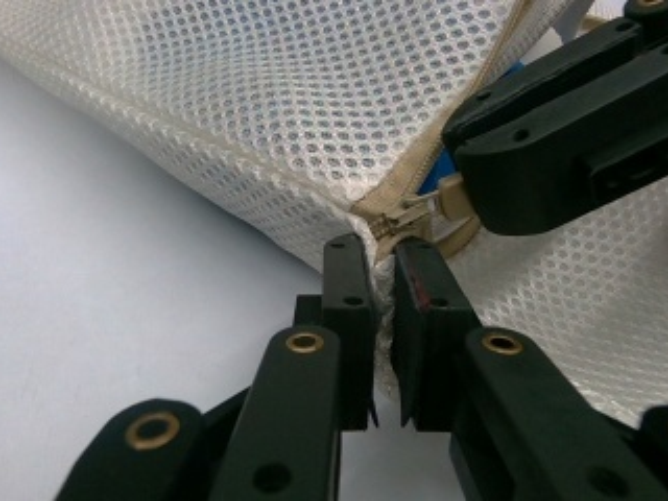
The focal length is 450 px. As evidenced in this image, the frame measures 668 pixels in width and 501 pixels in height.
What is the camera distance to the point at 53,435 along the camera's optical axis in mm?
122

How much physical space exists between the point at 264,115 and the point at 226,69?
29mm

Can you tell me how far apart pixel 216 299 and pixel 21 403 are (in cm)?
6.1

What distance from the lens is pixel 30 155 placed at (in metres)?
0.193

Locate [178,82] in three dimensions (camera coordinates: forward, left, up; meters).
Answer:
(0.137, 0.047, 0.051)

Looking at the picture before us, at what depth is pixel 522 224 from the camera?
0.089m

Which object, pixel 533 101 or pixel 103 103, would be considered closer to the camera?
pixel 533 101

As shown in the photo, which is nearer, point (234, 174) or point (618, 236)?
point (234, 174)

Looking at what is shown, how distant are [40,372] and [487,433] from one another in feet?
0.420

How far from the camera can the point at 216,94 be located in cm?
12.5

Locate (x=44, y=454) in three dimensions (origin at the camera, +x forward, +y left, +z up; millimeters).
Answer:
(119, 77, -54)

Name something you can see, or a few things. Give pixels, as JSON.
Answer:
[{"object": "cream mesh zip bag", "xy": [307, 115]}]

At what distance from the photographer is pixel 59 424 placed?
124 mm

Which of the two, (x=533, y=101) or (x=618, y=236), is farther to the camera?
(x=618, y=236)

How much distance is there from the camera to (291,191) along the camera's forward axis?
100 mm

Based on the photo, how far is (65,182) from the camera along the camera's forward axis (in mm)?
183

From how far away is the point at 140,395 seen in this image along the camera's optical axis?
0.128m

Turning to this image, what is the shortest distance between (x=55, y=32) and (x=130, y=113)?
75mm
